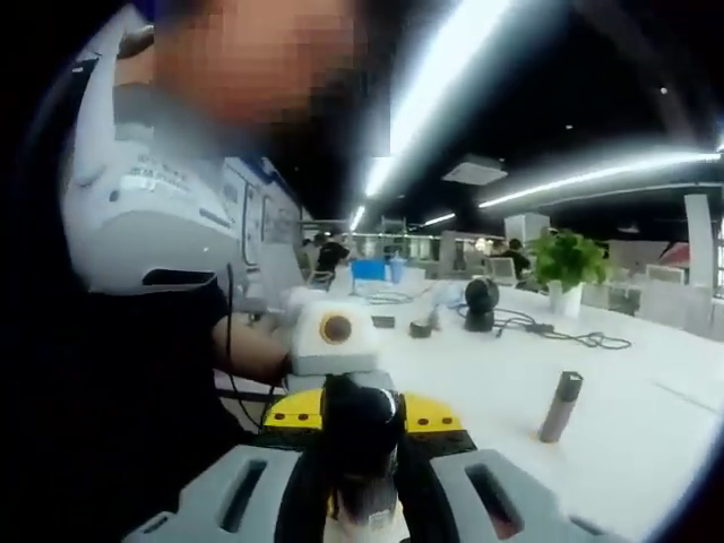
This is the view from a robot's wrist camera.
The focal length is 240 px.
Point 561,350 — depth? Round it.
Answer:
0.40 m.
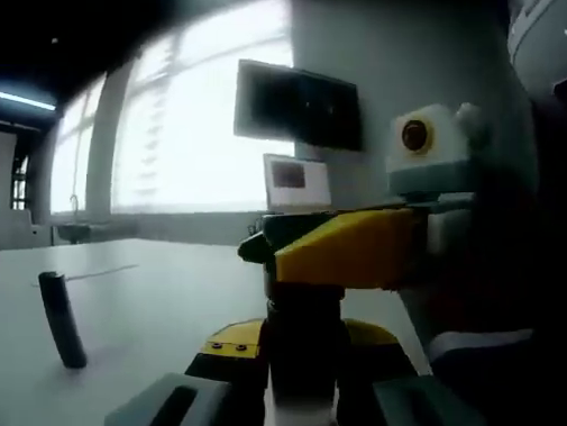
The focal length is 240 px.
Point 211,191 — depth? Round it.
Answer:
1.47 m.
